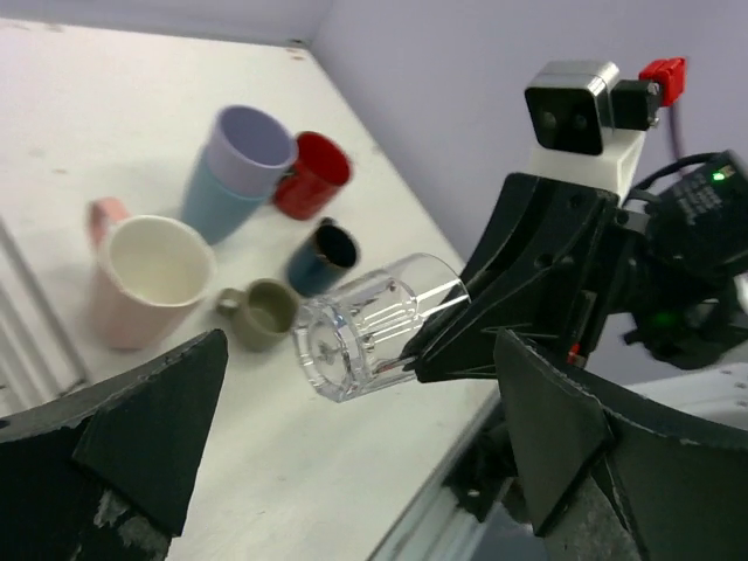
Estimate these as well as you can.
**Question:** which is closer to the gripper fingertips, the dark blue cup @ (329, 254) or the pale pink cup @ (154, 263)?
**Answer:** pale pink cup

**Question:** For avoiding the dish rack @ (42, 368), which lateral direction is correct for the gripper?
**Answer:** right

**Question:** Someone wants to drag the small blue cup @ (214, 209) to the dark blue cup @ (329, 254). Do they drag it right or left in the picture?
**Answer:** right

**Question:** Relative to the photo, should the dish rack @ (42, 368) be pushed down or up so it arrives at the pale pink cup @ (154, 263)?
**Answer:** up

